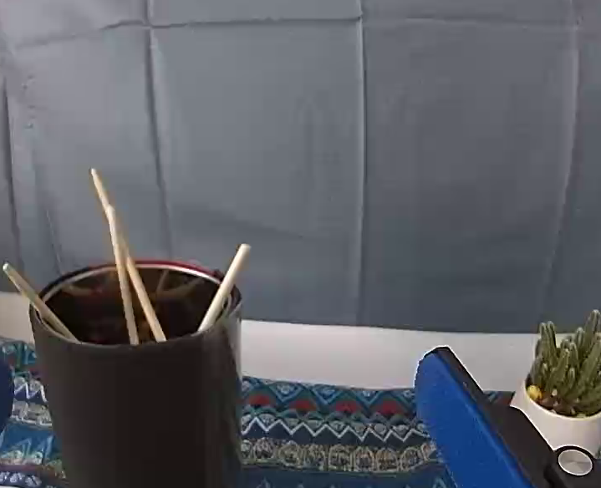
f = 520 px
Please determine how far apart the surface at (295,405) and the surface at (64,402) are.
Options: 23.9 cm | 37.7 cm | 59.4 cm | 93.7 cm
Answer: 23.9 cm
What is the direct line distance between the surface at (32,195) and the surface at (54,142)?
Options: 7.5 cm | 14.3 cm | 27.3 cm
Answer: 7.5 cm
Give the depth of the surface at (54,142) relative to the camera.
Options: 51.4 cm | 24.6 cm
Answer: 51.4 cm
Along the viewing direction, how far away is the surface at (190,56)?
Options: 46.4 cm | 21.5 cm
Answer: 46.4 cm
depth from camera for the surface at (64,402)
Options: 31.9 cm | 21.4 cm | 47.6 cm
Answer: 21.4 cm
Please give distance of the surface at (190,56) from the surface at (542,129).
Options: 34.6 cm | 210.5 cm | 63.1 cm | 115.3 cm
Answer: 34.6 cm
